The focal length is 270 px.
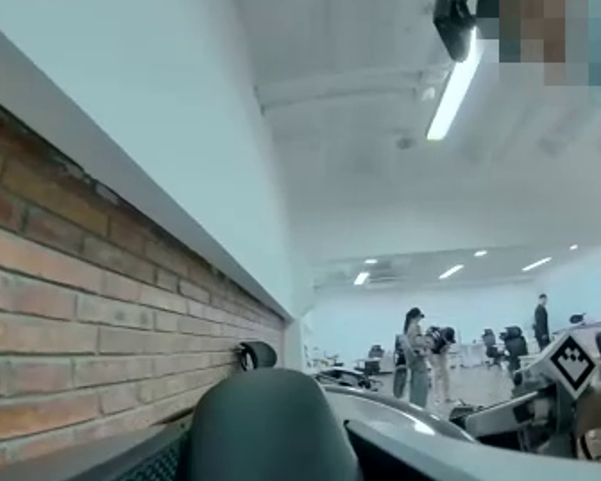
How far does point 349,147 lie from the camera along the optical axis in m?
2.880

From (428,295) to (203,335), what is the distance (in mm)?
5245

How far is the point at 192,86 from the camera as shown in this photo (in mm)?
681

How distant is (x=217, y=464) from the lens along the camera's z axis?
0.073 meters

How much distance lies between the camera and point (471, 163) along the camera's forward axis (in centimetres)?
322.6

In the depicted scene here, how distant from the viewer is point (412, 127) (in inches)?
102.41

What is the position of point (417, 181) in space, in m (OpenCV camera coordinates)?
(1.421, -0.740, 3.261)

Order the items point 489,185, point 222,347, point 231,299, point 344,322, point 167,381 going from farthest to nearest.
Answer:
point 344,322 → point 489,185 → point 231,299 → point 222,347 → point 167,381

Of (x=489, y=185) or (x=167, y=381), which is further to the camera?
(x=489, y=185)

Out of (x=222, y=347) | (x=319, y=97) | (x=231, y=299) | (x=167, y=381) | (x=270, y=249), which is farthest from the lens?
(x=319, y=97)

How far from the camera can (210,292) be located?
0.971 m

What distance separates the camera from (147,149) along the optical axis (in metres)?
0.437

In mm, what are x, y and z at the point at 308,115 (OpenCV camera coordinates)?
(89, -1140, 2432)

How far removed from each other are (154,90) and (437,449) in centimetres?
64.7

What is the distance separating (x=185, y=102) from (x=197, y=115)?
0.077 meters

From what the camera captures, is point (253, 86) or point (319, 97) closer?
point (253, 86)

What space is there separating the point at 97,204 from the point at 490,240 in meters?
3.671

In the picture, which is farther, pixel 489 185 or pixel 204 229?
pixel 489 185

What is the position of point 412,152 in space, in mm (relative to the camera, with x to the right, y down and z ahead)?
(1241, -992, 2972)

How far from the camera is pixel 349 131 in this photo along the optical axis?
8.715 ft

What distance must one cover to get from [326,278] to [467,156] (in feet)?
11.630

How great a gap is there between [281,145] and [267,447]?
2.916 meters

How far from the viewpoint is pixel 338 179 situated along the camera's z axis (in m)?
3.409
